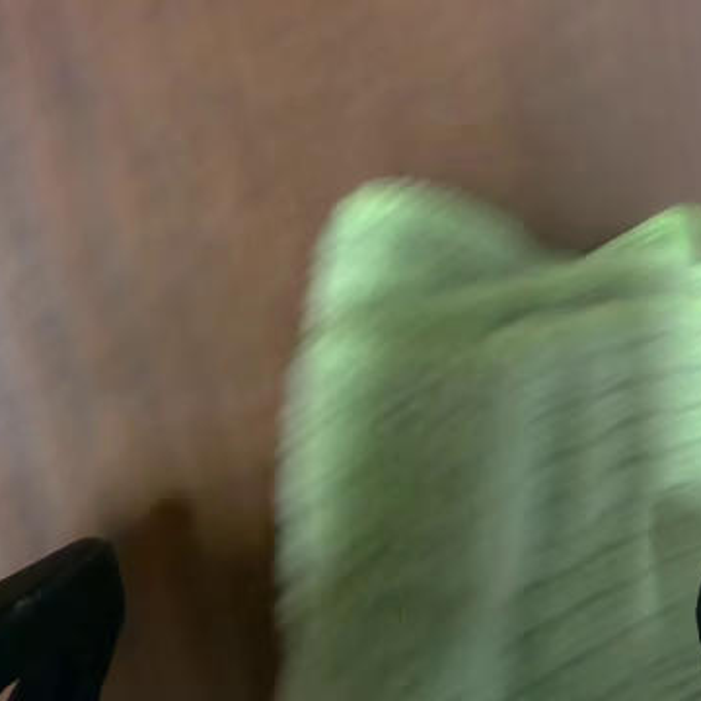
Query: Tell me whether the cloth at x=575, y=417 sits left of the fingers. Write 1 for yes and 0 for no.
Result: 0
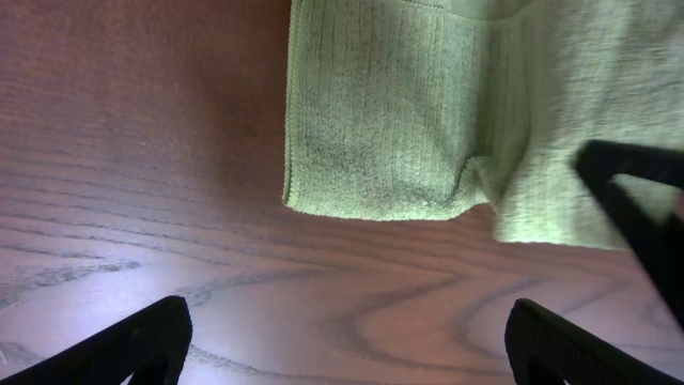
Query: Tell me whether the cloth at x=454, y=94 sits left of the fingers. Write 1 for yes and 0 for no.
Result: 0
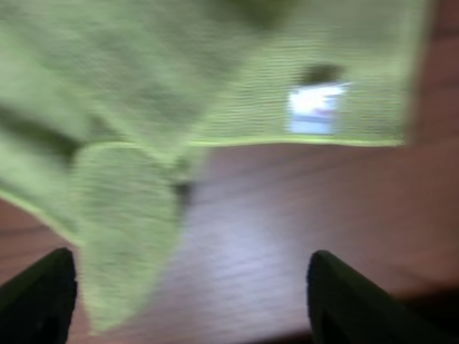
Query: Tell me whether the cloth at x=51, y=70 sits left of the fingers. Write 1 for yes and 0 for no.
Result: 1
